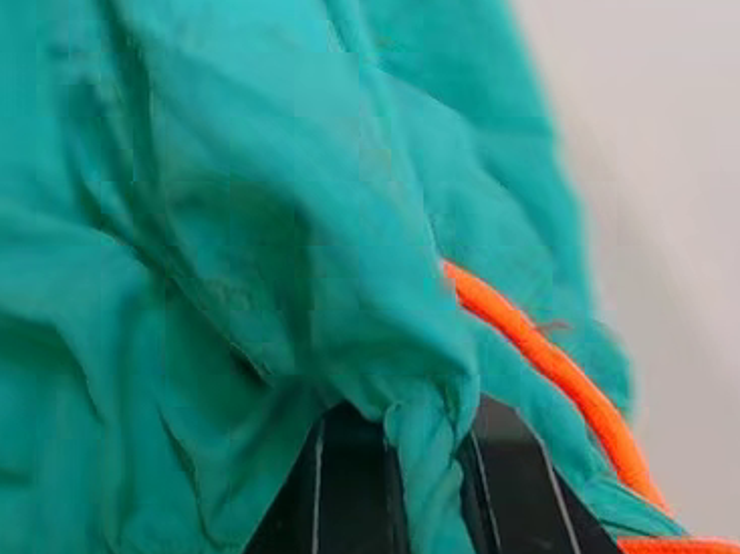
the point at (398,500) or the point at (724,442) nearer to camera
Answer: The point at (398,500).
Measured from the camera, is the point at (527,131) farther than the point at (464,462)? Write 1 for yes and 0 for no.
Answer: 1
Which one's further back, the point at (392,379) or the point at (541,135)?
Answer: The point at (541,135).
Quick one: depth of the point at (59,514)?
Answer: About 4.3 inches.
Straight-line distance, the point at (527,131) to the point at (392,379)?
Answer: About 4.0 inches.
